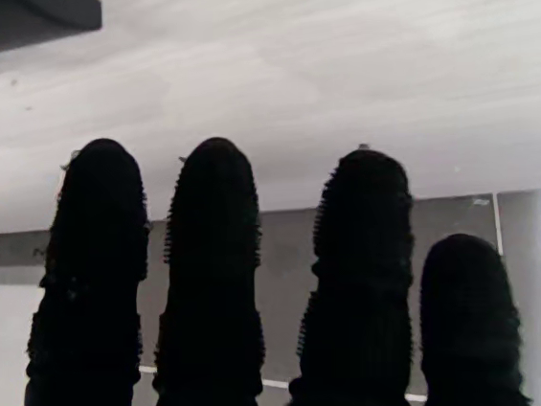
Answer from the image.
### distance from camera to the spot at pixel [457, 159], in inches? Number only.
11.2

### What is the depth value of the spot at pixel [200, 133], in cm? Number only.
21.9

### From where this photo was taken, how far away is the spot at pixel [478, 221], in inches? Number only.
16.1

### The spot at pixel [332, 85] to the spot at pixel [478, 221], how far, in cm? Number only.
27.0

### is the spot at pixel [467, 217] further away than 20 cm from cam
Yes.

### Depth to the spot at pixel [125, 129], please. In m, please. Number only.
0.211

